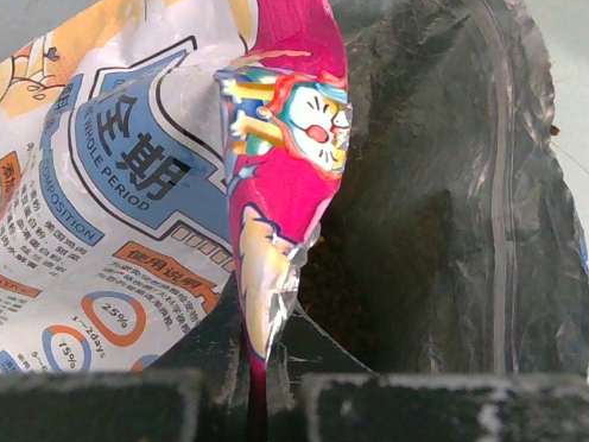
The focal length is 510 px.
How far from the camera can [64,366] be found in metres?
0.205

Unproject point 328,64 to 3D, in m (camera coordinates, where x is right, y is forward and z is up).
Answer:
(0.008, 0.117, 0.036)

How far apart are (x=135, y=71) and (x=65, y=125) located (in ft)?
0.089

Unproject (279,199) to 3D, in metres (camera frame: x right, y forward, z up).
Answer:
(-0.003, 0.095, 0.004)

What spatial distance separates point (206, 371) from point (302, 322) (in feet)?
0.092

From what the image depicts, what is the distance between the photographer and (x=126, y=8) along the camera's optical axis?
0.167 m

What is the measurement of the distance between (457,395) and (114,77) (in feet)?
0.480

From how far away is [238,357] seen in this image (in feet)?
0.277

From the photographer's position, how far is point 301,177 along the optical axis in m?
0.098

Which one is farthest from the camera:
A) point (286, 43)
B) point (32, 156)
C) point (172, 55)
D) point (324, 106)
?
point (32, 156)

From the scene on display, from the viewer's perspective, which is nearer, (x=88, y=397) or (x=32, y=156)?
(x=88, y=397)

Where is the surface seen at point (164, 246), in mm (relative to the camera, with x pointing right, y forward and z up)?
(-40, 154, -8)

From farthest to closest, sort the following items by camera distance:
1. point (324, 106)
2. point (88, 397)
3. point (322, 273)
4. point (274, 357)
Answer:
1. point (322, 273)
2. point (324, 106)
3. point (274, 357)
4. point (88, 397)

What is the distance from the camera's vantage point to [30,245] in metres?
0.165

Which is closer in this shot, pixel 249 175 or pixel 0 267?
pixel 249 175

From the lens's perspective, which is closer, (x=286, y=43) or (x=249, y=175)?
(x=249, y=175)

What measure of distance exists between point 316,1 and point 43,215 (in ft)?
0.344

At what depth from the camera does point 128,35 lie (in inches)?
6.35

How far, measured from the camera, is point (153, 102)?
127 mm

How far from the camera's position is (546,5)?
0.378 m

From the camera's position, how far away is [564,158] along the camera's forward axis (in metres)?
0.373

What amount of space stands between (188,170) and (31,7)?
339 millimetres
